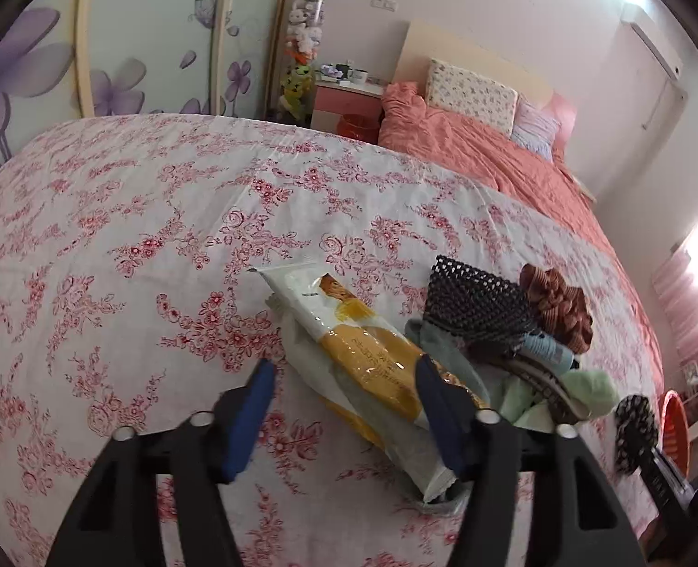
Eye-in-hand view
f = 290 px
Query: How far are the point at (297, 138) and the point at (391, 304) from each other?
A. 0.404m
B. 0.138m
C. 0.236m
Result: C
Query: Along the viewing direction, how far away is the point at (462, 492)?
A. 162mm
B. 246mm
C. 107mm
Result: C
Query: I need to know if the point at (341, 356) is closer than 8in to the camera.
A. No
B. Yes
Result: B
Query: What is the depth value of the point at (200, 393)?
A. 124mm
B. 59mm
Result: A
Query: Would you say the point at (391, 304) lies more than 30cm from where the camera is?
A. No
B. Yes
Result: A
